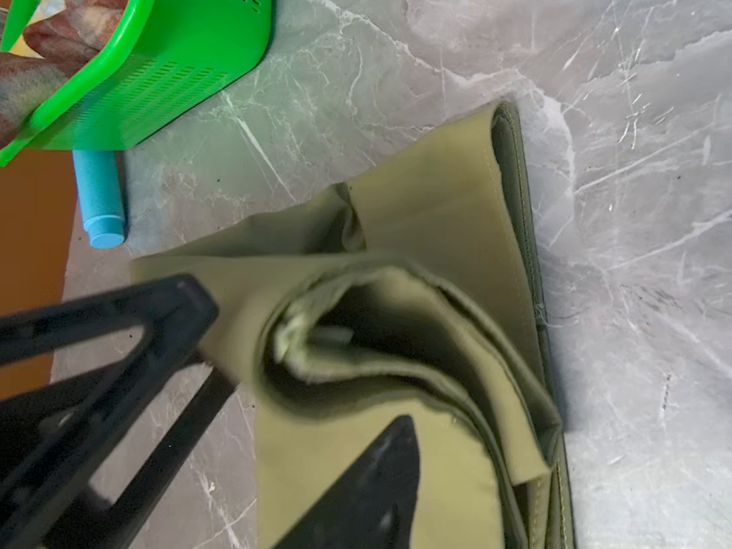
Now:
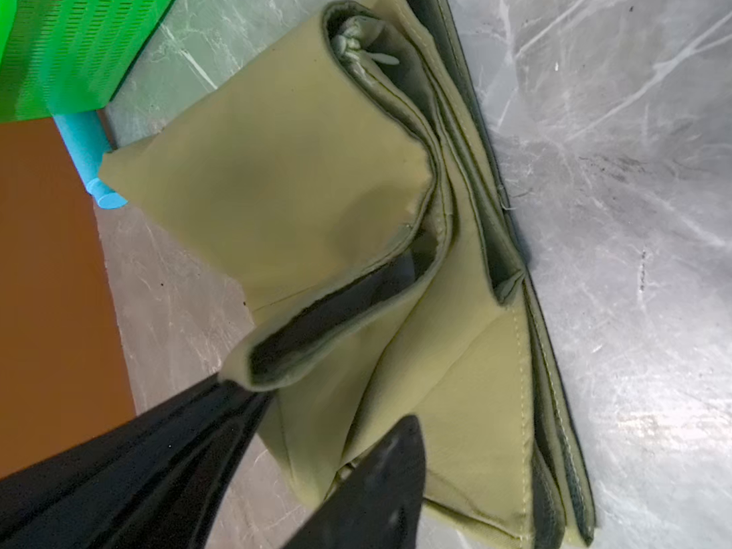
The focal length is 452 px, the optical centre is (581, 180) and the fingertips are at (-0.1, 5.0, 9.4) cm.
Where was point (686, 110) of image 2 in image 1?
[716, 263]
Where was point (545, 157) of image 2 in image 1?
[589, 279]
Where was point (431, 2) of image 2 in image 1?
[508, 139]
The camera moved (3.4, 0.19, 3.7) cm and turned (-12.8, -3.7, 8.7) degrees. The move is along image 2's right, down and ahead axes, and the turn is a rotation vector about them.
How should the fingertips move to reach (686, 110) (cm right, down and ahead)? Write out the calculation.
Same point in image 1: (716, 263)
Lens distortion: small
Without the rotation = (716, 263) rotated by (12.8, 3.7, -8.7) degrees = (750, 138)
Shift in x = 750 - 686 = 64 px
Pixels from centre = 750 - 581 = 169 px
Depth = (focal length × move right - pixels from centre × move ahead) / shift = (452 × 3.4 - 169 × 3.7) / 64 = (1536.8 - 625.3) / 64 = 911.5 / 64 = 14.2 cm
Right of the camera = (x - centre x) × depth / focal length = (686 - 581) × 14.2 / 452 = 3.3 cm
Down from the camera = (y - centre y) × depth / focal length = (110 - 180) × 14.2 / 452 = -2.2 cm
From the fingertips = (right, down, depth) - fingertips = (3.3, -2.2, 14.2) - (-0.1, 5.0, 9.4) = (3.4, -7.2, 4.8) cm
Between the fingers? no
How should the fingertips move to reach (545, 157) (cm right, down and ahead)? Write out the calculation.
Same point in image 1: (589, 279)
Lens distortion: small
Without the rotation = (589, 279) rotated by (12.8, 3.7, -8.7) degrees = (625, 173)
Shift in x = 625 - 545 = 80 px
Pixels from centre = 625 - 581 = 44 px
Depth = (focal length × move right - pixels from centre × move ahead) / shift = (452 × 3.4 - 44 × 3.7) / 80 = (1536.8 - 162.8) / 80 = 1374 / 80 = 17.2 cm
Right of the camera = (x - centre x) × depth / focal length = (545 - 581) × 17.2 / 452 = -1.4 cm
Down from the camera = (y - centre y) × depth / focal length = (157 - 180) × 17.2 / 452 = -0.9 cm
From the fingertips = (right, down, depth) - fingertips = (-1.4, -0.9, 17.2) - (-0.1, 5.0, 9.4) = (-1.3, -5.9, 7.8) cm
Between the fingers? no
